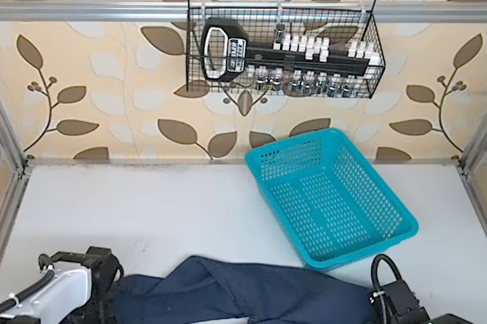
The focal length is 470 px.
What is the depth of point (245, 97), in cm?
111.3
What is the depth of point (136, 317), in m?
0.97
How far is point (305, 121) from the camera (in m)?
1.17
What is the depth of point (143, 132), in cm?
120.0
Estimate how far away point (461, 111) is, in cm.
113.9
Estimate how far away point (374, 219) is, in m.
1.08
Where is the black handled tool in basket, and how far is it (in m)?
(224, 43), 0.842 m
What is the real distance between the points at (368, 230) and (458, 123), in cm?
36.8
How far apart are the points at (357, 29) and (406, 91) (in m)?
0.23
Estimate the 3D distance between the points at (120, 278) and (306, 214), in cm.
49.9
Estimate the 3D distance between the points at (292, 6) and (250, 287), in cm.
56.4
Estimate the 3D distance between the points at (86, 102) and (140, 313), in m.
0.52
